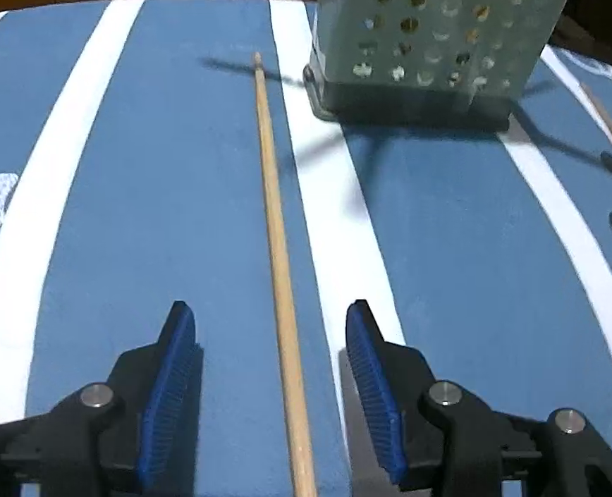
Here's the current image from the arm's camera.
As far as I can tell, the blue striped tablecloth at (132, 185) is 7.0 inches from the camera.
In the depth comparison of pixel (484, 108) and the loose wooden chopstick at (284, 298), the closer one is the loose wooden chopstick at (284, 298).
The range from the camera to the pale green perforated utensil holder at (443, 9) is 6.9 inches.
Pixel (202, 383) lies at roughly 5.2 inches from the camera.
The camera is separated from pixel (477, 38) by 7.5 inches.
